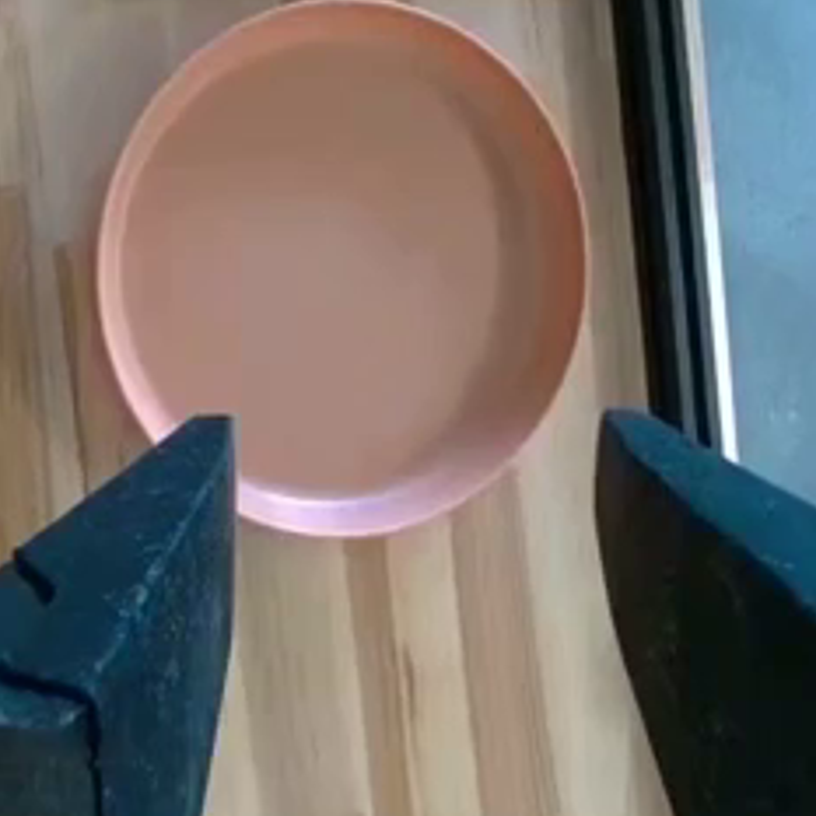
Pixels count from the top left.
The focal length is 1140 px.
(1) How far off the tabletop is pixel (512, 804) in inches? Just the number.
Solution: 0.0
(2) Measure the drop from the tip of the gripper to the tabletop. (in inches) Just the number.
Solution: 11.1
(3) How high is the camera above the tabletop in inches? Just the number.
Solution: 14.9
